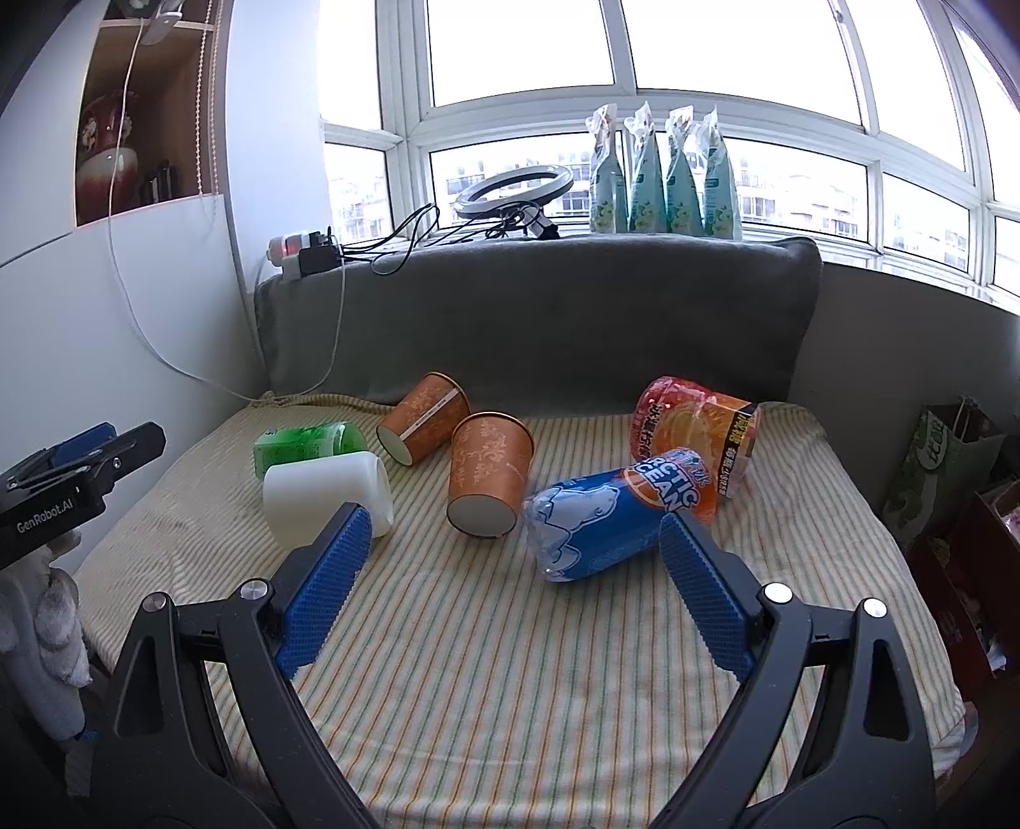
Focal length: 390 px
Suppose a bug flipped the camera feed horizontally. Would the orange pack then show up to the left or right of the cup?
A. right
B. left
B. left
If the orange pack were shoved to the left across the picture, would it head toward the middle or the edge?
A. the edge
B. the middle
B. the middle
